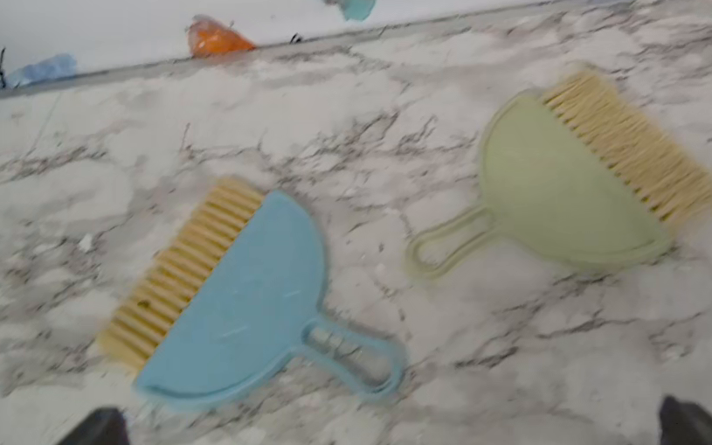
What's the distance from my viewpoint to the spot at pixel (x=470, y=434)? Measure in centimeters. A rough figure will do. 28 cm
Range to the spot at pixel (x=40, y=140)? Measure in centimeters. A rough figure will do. 45 cm
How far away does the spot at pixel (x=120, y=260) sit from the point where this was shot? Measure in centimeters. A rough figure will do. 37 cm
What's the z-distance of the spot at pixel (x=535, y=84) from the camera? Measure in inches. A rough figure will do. 15 in
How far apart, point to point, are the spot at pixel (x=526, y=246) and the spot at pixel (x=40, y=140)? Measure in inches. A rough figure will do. 14 in
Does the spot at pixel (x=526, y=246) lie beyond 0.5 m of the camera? no
